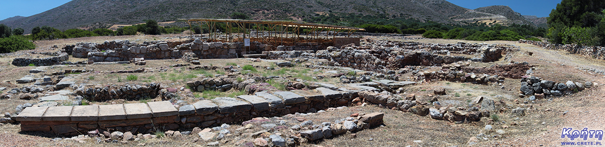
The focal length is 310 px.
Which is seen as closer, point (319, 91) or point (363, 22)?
point (319, 91)

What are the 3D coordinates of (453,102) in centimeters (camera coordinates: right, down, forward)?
(324, 63, 673)

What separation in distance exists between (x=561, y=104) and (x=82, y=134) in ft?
27.5

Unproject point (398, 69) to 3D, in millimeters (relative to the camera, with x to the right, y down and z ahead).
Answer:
(4068, -160, 13297)

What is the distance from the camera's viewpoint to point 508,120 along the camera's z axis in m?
5.36

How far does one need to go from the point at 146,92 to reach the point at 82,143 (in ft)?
13.8

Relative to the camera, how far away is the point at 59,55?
16812 millimetres

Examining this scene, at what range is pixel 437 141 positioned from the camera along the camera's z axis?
15.1 feet

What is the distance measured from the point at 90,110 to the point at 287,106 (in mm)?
3425

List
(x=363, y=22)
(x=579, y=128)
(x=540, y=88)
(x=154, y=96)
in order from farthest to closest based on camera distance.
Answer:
(x=363, y=22), (x=154, y=96), (x=540, y=88), (x=579, y=128)

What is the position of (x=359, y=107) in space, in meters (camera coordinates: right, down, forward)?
(1.28, 0.76, 7.00)

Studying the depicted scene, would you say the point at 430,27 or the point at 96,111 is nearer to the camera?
the point at 96,111

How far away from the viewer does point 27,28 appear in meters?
72.1

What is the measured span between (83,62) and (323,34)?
30712 mm

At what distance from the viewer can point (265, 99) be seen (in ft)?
20.9

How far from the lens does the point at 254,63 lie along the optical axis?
48.9ft

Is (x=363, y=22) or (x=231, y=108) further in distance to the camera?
(x=363, y=22)

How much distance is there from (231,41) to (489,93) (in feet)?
59.2

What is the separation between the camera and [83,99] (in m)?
7.30

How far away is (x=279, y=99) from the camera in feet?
21.2

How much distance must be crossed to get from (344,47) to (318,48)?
18.6 ft

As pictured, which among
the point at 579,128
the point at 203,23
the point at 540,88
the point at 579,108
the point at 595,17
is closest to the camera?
the point at 579,128

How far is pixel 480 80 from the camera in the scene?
9062mm
